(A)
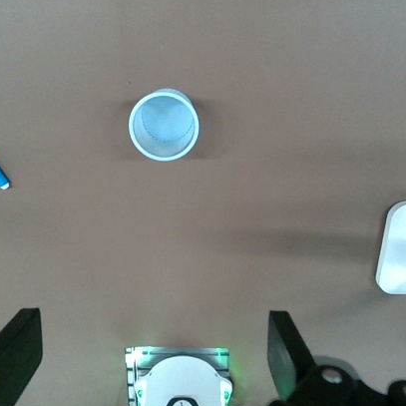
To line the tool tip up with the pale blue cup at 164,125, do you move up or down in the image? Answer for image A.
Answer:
up
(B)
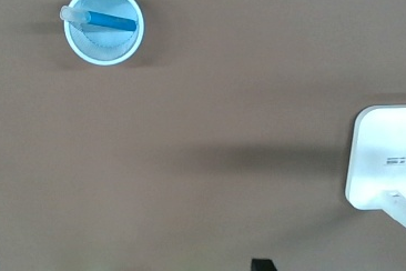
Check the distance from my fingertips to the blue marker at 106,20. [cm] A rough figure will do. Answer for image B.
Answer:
40cm
